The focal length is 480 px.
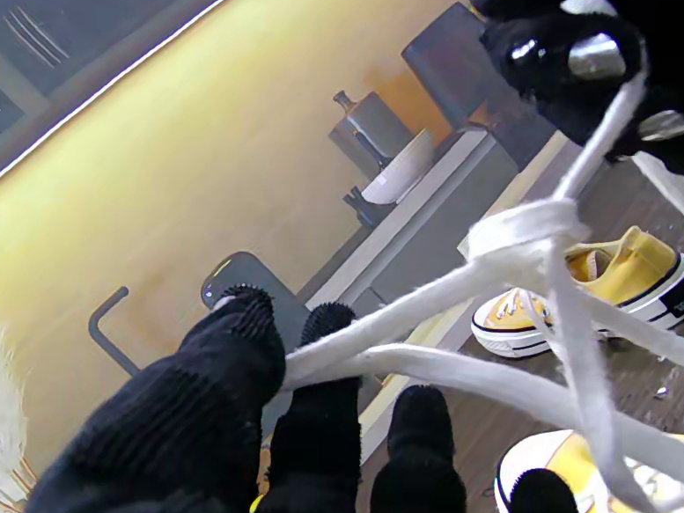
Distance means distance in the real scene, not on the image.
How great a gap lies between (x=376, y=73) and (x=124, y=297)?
439mm

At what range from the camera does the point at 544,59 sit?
13.4cm

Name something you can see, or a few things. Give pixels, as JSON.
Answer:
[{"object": "knot", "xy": [525, 225]}]

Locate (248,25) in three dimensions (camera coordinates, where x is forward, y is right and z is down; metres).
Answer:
(0.626, -0.122, -0.295)

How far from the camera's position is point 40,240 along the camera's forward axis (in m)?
0.485

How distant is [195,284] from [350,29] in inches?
16.01

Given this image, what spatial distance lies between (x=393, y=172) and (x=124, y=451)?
616 mm

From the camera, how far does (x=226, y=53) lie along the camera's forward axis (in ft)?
1.997

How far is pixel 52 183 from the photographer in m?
0.505

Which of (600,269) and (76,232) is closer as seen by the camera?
(600,269)

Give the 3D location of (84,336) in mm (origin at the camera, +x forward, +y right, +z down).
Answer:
(475, -269, 83)

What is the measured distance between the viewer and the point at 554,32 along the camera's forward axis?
13.1cm

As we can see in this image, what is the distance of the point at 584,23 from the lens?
0.128 metres

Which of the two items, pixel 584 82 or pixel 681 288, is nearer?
pixel 584 82

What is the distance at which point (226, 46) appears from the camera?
0.611 metres

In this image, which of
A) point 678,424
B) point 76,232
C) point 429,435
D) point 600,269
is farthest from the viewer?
point 76,232

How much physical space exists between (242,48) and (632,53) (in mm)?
572

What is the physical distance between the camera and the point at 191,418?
6.7 centimetres
